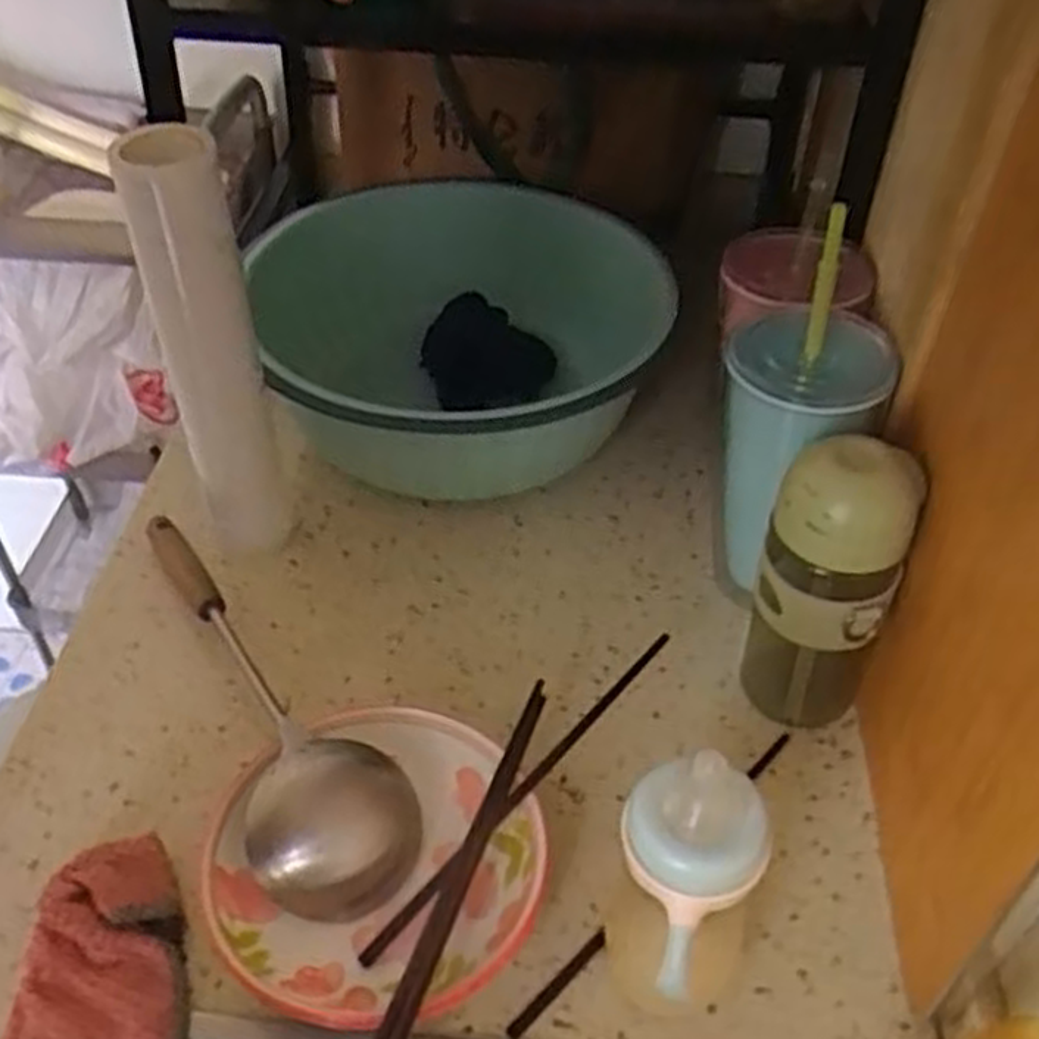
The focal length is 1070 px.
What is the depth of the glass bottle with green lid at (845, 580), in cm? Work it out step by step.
Endpoints: (869, 436), (784, 725)
Real size ≈ 17.9 cm
Apparent size = √((869 - 784)² + (725 - 436)²) = 301 px
Distance from the camera = focal length × real size / apparent size = 1070 × 17.9 / 301 = 63.6 cm
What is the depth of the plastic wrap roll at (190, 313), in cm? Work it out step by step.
Endpoints: (155, 124), (248, 550)
Real size ≈ 28.1 cm
Apparent size = √((248 - 155)² + (550 - 124)²) = 436 px
Distance from the camera = focal length × real size / apparent size = 1070 × 28.1 / 436 = 69.0 cm
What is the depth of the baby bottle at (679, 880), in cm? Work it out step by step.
Endpoints: (708, 748), (667, 1013)
Real size ≈ 12.6 cm
Apparent size = √((708 - 667)² + (1013 - 748)²) = 268 px
Distance from the camera = focal length × real size / apparent size = 1070 × 12.6 / 268 = 50.3 cm
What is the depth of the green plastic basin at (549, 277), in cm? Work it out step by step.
Endpoints: (252, 318), (677, 318)
Real size ≈ 33.9 cm
Apparent size = 677 - 252 = 425 px
Distance from the camera = focal length × real size / apparent size = 1070 × 33.9 / 425 = 85.3 cm
